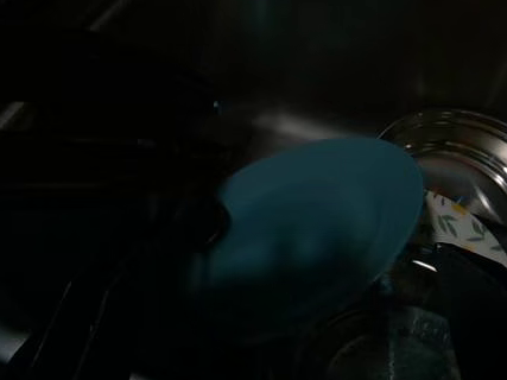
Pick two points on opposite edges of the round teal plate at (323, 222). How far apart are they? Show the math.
True span ≈ 16.1 cm
Edges: (189, 289), (420, 174)
Apparent span = √((420 - 189)² + (289 - 174)²) = 258 px
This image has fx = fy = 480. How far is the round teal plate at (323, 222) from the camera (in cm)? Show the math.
Depth = focal length · true span / apparent span = 480 · 16.1 / 258 = 30.0 cm
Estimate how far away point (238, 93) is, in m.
0.472
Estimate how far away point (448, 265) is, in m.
0.102
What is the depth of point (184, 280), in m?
0.313
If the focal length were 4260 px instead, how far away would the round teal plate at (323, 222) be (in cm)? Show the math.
Depth = focal length · true span / apparent span = 4260 · 16.1 / 258 = 265.8 cm
